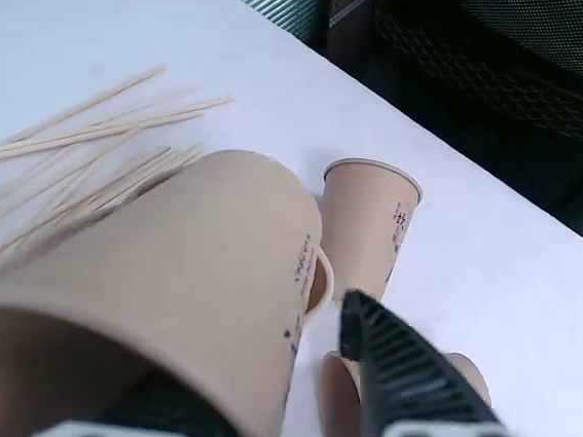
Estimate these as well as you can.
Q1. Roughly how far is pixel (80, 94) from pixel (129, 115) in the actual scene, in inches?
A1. 2

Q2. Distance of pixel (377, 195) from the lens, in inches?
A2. 13

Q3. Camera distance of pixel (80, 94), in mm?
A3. 417

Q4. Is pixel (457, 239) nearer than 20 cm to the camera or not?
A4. No.

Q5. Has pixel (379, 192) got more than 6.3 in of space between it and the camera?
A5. Yes.

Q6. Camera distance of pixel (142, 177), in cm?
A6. 39

